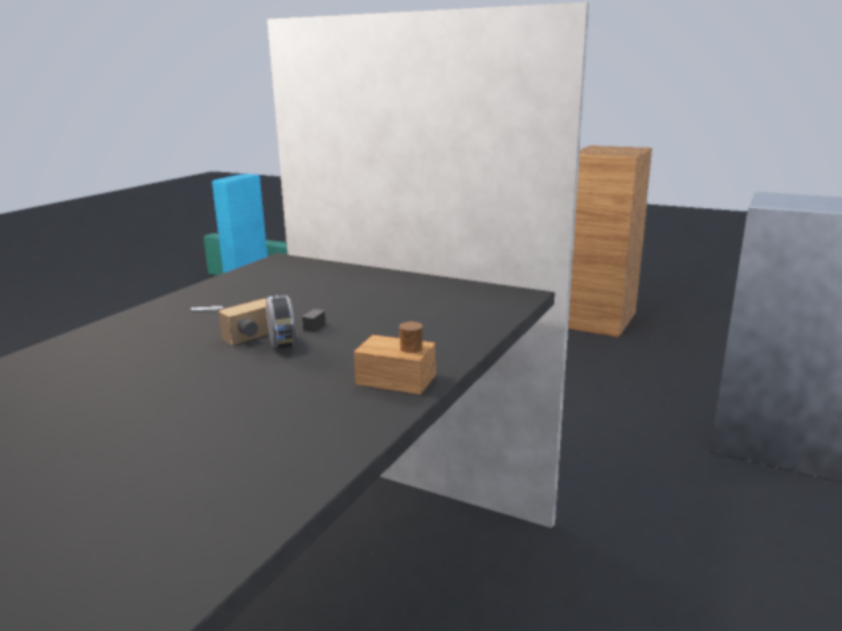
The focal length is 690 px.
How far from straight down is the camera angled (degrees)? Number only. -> 70
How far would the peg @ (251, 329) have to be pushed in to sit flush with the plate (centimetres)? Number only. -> 2.4
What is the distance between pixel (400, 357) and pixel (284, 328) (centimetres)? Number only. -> 22.9
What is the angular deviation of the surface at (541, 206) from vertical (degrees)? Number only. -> 0
